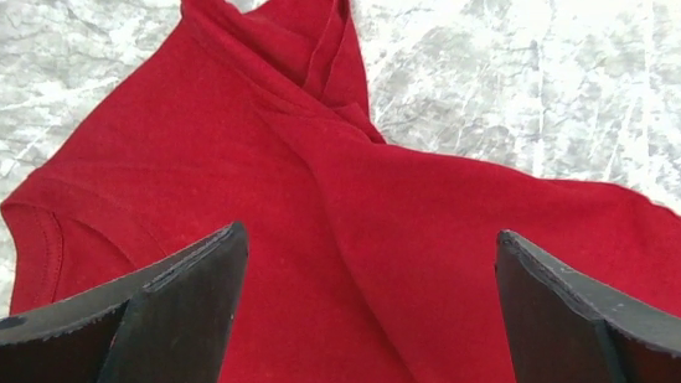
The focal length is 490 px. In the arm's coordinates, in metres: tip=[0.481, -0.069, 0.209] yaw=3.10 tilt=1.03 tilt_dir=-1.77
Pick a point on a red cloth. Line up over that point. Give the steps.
Red cloth: at (370, 367)
Spot straight below the gripper: (310, 241)
Error right in the picture ≈ 0.044 m
Error up in the picture ≈ -0.085 m
Picture right, in the arm's axes = (cos(yaw), sin(yaw)) = (cos(3.10), sin(3.10)) = (-0.999, 0.042)
Picture up, in the arm's axes = (-sin(yaw), cos(yaw)) = (-0.042, -0.999)
Move = error right × picture right + error up × picture up = 0.044 × (-0.999, 0.042) + (-0.085) × (-0.042, -0.999) = (-0.040, 0.087) m
Target = tip + move = (0.481, -0.069) + (-0.040, 0.087) = (0.441, 0.018) m
Distance to move = √((-0.040)² + 0.087²) = 0.096 m
Already lined up (within 0.02 m)? 0.096 ≥ 0.02, so no
